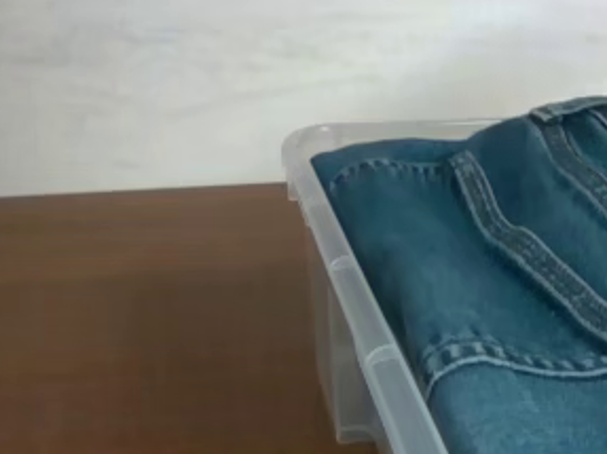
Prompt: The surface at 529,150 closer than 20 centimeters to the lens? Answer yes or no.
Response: no

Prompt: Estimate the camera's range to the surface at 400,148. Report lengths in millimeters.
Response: 319 millimeters

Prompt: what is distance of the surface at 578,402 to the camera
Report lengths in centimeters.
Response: 18.1 centimeters

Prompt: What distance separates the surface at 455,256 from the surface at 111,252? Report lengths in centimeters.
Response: 33.3 centimeters

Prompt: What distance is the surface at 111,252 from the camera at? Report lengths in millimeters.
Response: 514 millimeters

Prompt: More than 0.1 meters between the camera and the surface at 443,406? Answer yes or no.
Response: yes

